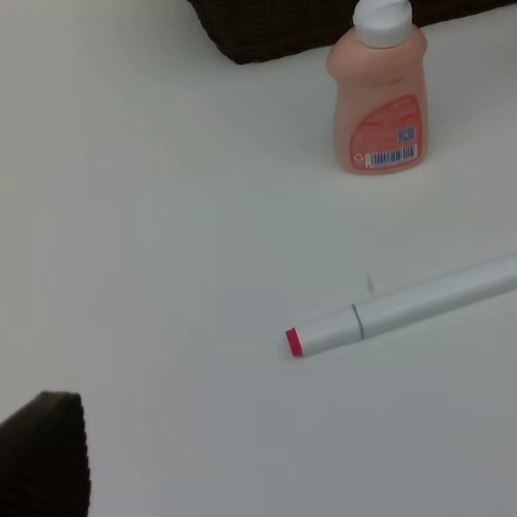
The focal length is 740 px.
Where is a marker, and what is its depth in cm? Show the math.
Pixel: (430, 296)
Opposite edges: (425, 283), (436, 315)
Size in the image = sqrt((436 - 425)^2 + (315 - 283)^2) = 34 px
Real size ≈ 1.7 cm
Depth = focal length * real size / size in the image = 740 * 1.7 / 34 = 37.0 cm
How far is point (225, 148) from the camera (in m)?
0.47
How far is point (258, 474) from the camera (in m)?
0.35
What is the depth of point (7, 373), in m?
0.39
